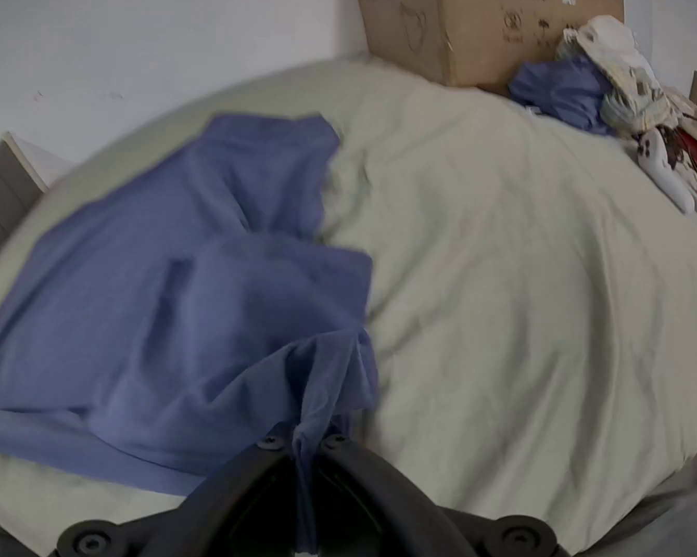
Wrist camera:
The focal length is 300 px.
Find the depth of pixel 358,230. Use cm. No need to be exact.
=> 23 centimetres
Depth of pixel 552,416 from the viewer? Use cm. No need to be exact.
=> 12 centimetres
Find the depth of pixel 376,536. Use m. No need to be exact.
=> 0.05 metres
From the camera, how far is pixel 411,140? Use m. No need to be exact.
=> 0.32 metres
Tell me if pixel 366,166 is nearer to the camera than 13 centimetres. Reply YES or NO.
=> NO
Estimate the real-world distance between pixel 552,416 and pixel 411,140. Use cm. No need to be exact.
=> 30 centimetres
